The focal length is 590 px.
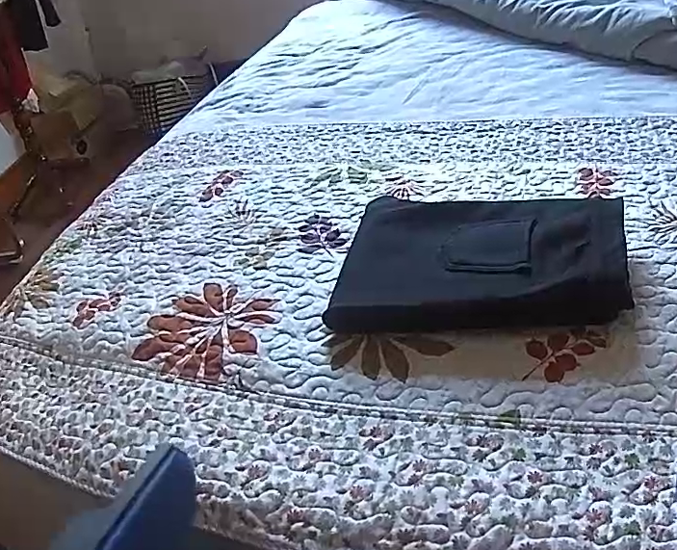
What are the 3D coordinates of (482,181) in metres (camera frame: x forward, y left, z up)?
(0.833, -0.207, 0.136)

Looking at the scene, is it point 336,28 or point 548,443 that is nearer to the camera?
point 548,443

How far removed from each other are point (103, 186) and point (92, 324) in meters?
1.818

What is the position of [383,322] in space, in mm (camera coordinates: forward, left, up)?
(628, -48, -50)

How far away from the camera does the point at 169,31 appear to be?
2.666 m

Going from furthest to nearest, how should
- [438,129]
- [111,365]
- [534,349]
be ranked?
[438,129]
[111,365]
[534,349]

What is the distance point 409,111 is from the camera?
1.119 m

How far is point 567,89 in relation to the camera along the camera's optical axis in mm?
1055

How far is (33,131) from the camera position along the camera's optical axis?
7.497 ft

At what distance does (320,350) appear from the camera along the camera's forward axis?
0.635 m

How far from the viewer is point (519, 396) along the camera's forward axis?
0.527 meters

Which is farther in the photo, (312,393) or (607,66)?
(607,66)

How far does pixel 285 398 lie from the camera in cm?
59.6

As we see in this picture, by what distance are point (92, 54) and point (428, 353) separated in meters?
2.933

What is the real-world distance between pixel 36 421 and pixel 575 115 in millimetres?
966

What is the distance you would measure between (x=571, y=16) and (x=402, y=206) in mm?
784

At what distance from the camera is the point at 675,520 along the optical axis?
384 mm

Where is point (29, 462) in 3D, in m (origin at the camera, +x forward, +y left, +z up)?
(0.600, 0.369, -0.211)

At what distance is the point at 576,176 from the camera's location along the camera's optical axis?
788 mm

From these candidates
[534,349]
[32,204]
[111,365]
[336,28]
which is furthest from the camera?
[32,204]

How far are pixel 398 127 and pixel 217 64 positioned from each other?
1916mm

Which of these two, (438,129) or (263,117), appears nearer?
(438,129)

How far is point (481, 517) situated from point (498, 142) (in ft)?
2.154
